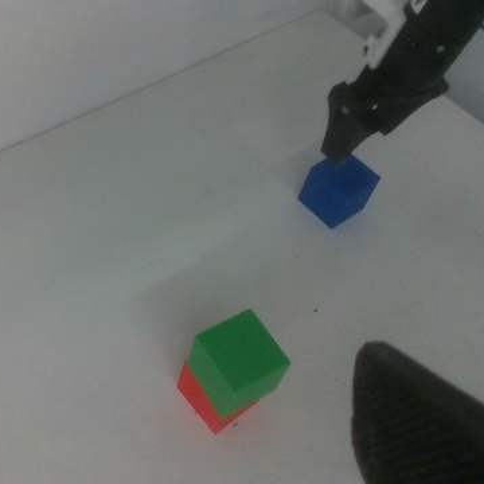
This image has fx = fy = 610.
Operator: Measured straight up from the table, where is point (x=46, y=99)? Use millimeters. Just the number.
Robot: 70
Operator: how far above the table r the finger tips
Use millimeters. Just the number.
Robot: 374
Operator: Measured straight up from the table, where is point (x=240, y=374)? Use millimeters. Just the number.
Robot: 103
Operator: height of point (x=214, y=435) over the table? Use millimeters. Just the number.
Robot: 0
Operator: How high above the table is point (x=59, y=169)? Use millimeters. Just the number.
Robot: 0
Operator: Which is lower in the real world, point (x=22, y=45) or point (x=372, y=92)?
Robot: point (x=22, y=45)
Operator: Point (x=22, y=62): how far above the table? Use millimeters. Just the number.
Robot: 124
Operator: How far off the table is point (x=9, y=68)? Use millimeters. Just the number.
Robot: 122
